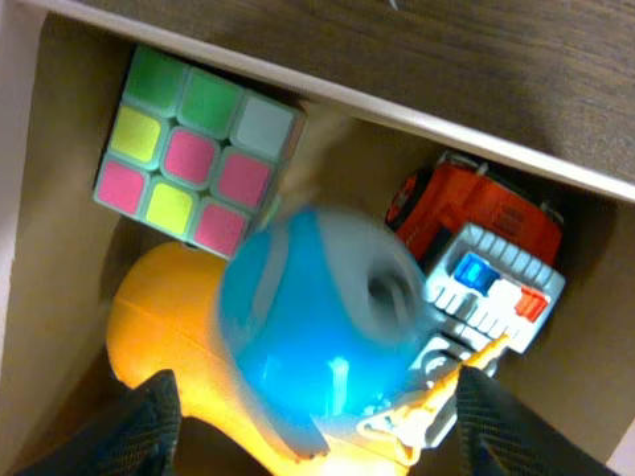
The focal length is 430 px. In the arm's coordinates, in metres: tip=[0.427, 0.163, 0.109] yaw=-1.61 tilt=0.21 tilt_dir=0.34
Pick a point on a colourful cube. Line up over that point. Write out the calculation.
Colourful cube: pixel (197, 158)
Spot straight below the gripper: (326, 253)
Gap right in the picture: about -0.041 m
Gap up in the picture: about 0.047 m
Picture right, in the arm's axes = (cos(yaw), sin(yaw)) = (cos(-1.61), sin(-1.61)) = (-0.039, -0.999)
Picture up, in the arm's axes = (-sin(yaw), cos(yaw)) = (0.999, -0.039)
Move = gap right * picture right + gap up * picture up = -0.041 * (-0.039, -0.999) + 0.047 * (0.999, -0.039) = (0.049, 0.039) m
Goal = tip + move = (0.427, 0.163) + (0.049, 0.039) = (0.476, 0.202) m
Length of the move = sqrt(0.049^2 + 0.039^2) = 0.063 m
Already lined up (within 0.02 m)? 0.063 >= 0.02, so no
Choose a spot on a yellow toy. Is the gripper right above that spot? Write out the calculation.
Yellow toy: pixel (172, 329)
Spot straight below the gripper: (326, 253)
Gap right in the picture: about -0.053 m
Gap up in the picture: about -0.014 m
Picture right, in the arm's axes = (cos(yaw), sin(yaw)) = (cos(-1.61), sin(-1.61)) = (-0.039, -0.999)
Picture up, in the arm's axes = (-sin(yaw), cos(yaw)) = (0.999, -0.039)
Move = gap right * picture right + gap up * picture up = -0.053 * (-0.039, -0.999) + (-0.014) * (0.999, -0.039) = (-0.012, 0.053) m
Goal = tip + move = (0.427, 0.163) + (-0.012, 0.053) = (0.415, 0.216) m
Length of the move = sqrt((-0.012)^2 + 0.053^2) = 0.054 m
Lined up (within 0.02 m)? 0.054 >= 0.02, so no
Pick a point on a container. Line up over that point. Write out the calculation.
Container: pixel (0, 265)
Spot straight below the gripper: (326, 253)
Gap right in the picture: about -0.090 m
Gap up in the picture: about 0.018 m, ignoring height (the point only appears below the landing spot because of the viewpoint)
Picture right, in the arm's axes = (cos(yaw), sin(yaw)) = (cos(-1.61), sin(-1.61)) = (-0.039, -0.999)
Picture up, in the arm's axes = (-sin(yaw), cos(yaw)) = (0.999, -0.039)
Move = gap right * picture right + gap up * picture up = -0.090 * (-0.039, -0.999) + 0.018 * (0.999, -0.039) = (0.021, 0.089) m
Goal = tip + move = (0.427, 0.163) + (0.021, 0.089) = (0.448, 0.252) m
Length of the move = sqrt(0.021^2 + 0.089^2) = 0.091 m
Already lined up (within 0.02 m)? 0.091 >= 0.02, so no
